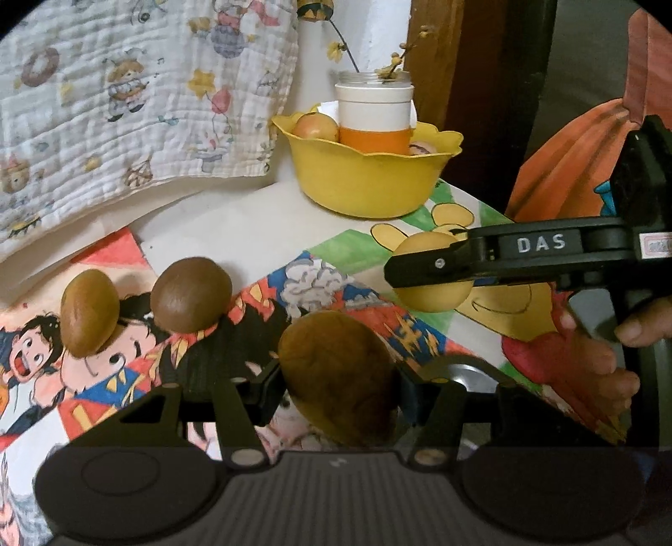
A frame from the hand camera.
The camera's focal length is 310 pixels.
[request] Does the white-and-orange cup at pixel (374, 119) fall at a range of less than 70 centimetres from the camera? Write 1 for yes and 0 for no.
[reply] 1
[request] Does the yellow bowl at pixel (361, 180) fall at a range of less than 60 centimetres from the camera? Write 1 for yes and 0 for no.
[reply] 1
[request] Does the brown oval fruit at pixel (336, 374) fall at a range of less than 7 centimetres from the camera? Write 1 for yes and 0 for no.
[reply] 0
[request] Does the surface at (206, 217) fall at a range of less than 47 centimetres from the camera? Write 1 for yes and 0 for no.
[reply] 1
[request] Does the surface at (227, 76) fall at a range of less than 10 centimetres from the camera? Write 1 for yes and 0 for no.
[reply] 0
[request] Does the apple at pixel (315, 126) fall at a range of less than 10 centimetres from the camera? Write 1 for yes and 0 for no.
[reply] 0
